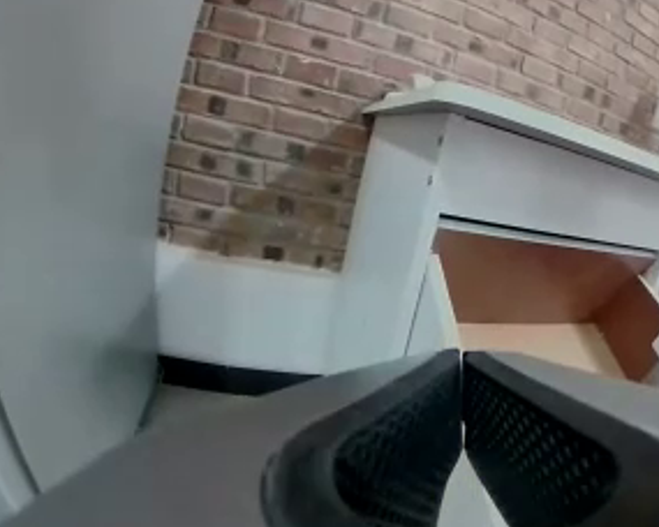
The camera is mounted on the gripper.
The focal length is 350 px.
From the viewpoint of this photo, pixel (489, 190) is 0.25 m away.
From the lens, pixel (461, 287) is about 0.33 m away.
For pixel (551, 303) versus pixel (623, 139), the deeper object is pixel (623, 139).
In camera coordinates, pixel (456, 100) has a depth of 0.18 m.
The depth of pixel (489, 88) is 0.70 m.
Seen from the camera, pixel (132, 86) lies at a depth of 0.47 m.
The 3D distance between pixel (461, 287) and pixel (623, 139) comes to 0.92 m.
